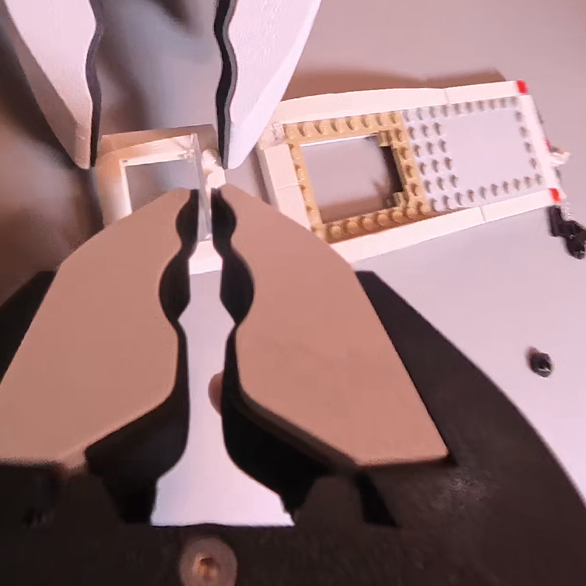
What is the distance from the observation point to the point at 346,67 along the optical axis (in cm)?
20.7

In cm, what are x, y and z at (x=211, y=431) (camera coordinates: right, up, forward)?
(-2.8, -4.4, 16.6)

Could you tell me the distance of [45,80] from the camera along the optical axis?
0.11 metres

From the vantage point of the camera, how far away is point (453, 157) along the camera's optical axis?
229 millimetres

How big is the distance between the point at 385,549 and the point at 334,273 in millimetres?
51

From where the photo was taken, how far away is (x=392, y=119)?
210 mm

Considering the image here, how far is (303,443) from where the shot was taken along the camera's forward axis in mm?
71

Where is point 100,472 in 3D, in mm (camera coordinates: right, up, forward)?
(-27, -24, 67)

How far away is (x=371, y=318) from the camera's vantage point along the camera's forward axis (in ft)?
0.30

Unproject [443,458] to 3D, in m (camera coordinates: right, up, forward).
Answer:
(0.018, -0.020, 0.072)

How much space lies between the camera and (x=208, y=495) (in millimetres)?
164

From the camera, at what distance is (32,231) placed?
0.447 feet

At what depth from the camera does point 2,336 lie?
76 mm
